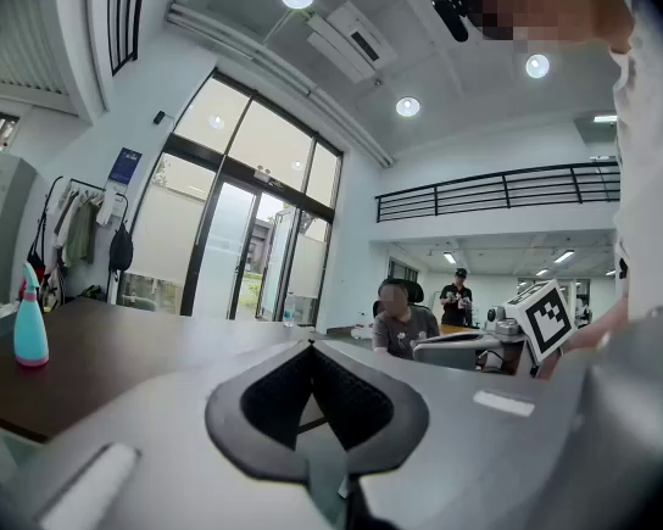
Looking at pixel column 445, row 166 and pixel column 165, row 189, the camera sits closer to pixel column 165, row 189.
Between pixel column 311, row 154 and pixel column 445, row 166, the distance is 3.14 m.
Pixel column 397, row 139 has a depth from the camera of 4.24 m.
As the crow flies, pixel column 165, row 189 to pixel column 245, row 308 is 2.38 m.
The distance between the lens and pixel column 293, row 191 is 3.25 m.
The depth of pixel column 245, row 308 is 3.14 m.
